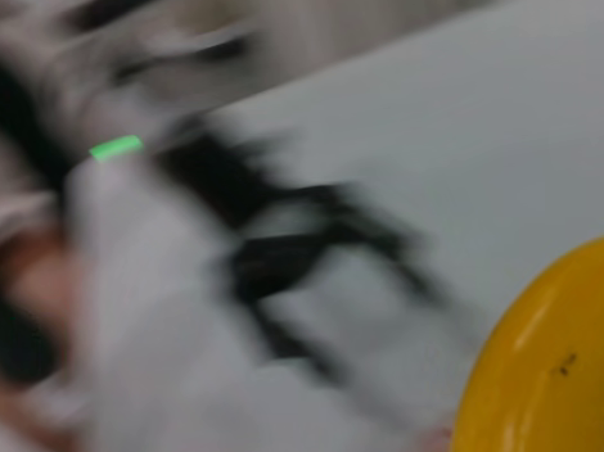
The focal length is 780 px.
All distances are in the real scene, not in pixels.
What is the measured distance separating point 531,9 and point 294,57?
1138 mm

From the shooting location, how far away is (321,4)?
176.4 centimetres

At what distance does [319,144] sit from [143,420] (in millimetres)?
285

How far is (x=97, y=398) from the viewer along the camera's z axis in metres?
0.52

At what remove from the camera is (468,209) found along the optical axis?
0.55 metres

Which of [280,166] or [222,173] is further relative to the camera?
[280,166]

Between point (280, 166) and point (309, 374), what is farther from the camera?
point (280, 166)

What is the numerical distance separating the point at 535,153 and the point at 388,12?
1.27 m

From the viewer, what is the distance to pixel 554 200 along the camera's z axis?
20.92 inches

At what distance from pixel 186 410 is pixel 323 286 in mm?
122

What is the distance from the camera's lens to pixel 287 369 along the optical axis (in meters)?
0.49

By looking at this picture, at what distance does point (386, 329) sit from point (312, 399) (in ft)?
0.21

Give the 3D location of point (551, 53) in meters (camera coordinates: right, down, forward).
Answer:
(0.216, -0.149, 0.667)

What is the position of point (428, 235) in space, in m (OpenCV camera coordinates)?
(0.089, 0.007, 0.544)

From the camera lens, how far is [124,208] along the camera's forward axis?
0.68 metres

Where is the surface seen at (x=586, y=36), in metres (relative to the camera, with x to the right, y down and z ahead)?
(0.247, -0.165, 0.670)

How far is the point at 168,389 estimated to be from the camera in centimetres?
50.5

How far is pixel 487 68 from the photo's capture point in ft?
2.23

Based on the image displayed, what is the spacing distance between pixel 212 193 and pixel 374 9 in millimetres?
1437

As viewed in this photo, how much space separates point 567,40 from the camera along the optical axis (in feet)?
2.22

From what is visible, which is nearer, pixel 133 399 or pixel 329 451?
pixel 329 451

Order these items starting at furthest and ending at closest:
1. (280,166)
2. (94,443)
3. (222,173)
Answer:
(280,166), (94,443), (222,173)

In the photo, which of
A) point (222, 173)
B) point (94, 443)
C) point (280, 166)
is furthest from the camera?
point (280, 166)
